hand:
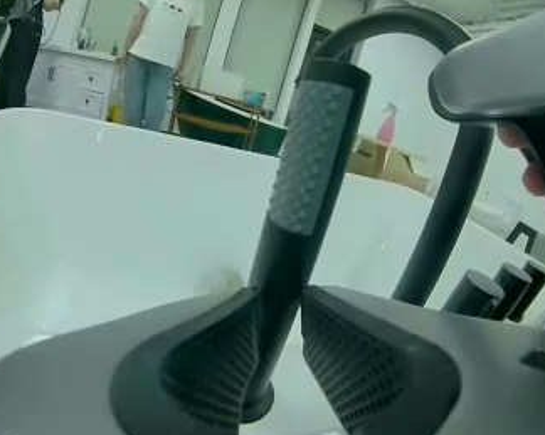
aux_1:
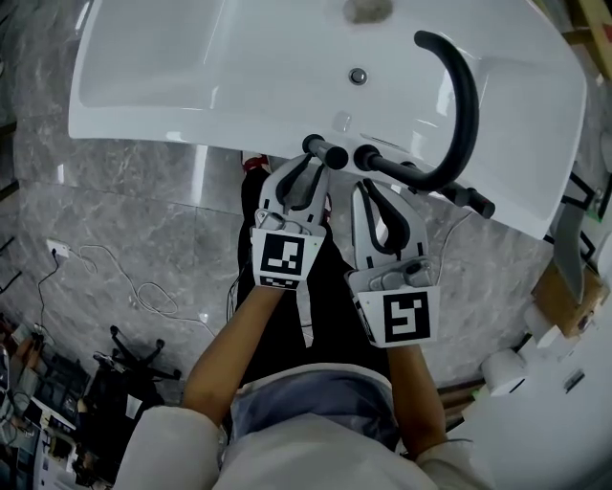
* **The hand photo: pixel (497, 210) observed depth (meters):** 2.13
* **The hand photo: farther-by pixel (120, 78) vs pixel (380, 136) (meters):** 0.89
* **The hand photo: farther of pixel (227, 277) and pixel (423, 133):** pixel (423, 133)
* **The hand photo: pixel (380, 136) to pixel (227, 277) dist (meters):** 0.96
